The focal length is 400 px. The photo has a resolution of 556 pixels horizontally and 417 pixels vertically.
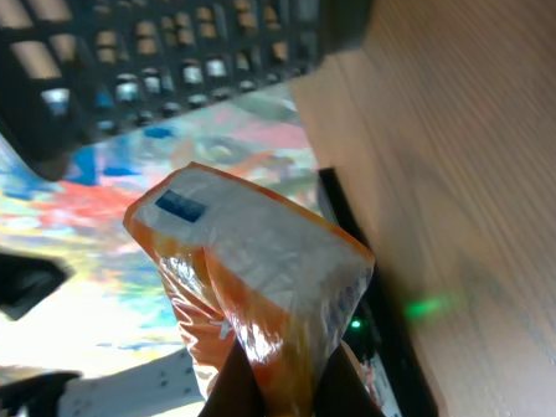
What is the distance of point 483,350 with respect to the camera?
0.253 meters

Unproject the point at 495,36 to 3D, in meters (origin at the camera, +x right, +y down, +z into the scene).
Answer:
(0.100, -0.079, 0.184)

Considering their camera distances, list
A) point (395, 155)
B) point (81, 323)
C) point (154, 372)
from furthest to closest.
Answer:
point (81, 323), point (154, 372), point (395, 155)

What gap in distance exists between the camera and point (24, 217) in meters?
1.010

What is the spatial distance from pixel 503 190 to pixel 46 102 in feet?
0.925

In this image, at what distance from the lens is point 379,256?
41.7 cm

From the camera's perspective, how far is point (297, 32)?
29.9cm

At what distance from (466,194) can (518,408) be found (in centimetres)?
12.7

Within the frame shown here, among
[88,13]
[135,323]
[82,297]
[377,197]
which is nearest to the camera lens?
[88,13]

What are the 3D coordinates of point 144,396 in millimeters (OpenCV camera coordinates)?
(-139, 196, 416)

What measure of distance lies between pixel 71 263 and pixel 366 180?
1.081 meters

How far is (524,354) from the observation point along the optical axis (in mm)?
212

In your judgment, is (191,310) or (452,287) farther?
(452,287)

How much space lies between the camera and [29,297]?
0.240 m

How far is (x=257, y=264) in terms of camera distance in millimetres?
88

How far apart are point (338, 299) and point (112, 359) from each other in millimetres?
1993

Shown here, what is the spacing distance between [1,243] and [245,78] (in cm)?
103.8

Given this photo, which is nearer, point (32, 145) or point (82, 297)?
point (32, 145)

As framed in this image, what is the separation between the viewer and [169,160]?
1012 mm

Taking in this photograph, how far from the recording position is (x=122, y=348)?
175.5cm

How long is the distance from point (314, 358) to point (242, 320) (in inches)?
0.65

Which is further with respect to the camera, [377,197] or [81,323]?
[81,323]

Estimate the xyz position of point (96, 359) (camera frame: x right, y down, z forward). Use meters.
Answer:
(-0.805, 0.668, 1.768)
